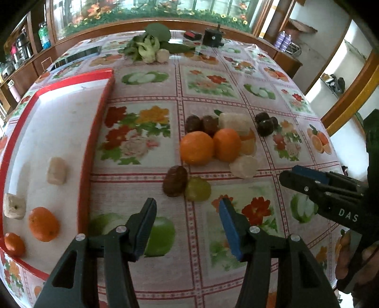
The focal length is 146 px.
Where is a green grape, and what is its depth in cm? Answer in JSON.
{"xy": [197, 189], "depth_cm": 13.0}
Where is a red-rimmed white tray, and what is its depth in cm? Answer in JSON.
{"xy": [95, 132], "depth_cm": 13.5}
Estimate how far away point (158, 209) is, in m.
0.13
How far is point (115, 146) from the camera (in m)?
0.15
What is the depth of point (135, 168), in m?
0.15
